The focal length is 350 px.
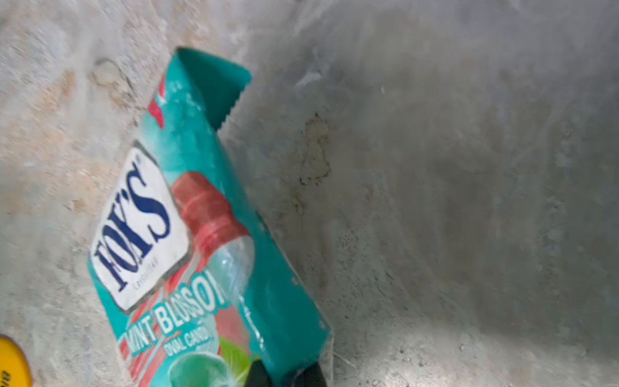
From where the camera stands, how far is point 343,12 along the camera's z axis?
0.546 ft

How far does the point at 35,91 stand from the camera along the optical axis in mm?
193

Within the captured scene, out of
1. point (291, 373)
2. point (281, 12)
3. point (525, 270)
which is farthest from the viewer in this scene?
point (281, 12)

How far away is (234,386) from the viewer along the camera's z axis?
0.089 m

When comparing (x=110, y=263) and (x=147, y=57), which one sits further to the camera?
(x=147, y=57)

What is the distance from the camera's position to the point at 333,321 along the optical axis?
15.4 cm

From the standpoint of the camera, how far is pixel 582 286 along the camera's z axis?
14.1cm

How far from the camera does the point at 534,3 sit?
153mm

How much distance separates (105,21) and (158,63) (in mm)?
43

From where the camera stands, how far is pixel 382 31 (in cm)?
16.3

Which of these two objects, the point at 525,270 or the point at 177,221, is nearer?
the point at 177,221

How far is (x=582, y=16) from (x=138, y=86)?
0.643 ft

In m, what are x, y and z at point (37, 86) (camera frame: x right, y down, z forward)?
(-0.160, -0.058, 0.193)

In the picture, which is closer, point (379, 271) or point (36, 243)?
point (379, 271)

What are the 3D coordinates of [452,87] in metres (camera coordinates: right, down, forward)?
(0.058, -0.040, 0.156)

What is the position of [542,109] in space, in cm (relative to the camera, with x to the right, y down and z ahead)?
(8.9, -2.9, 14.9)

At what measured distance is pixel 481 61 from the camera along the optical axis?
155 mm

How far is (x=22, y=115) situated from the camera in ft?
0.633

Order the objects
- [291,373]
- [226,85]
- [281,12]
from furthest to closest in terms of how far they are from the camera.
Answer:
[281,12] → [226,85] → [291,373]

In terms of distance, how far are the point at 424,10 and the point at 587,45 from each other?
0.199 ft

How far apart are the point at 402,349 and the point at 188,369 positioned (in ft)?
0.300

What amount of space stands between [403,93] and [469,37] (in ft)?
0.104

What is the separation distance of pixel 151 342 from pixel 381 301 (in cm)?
9.5
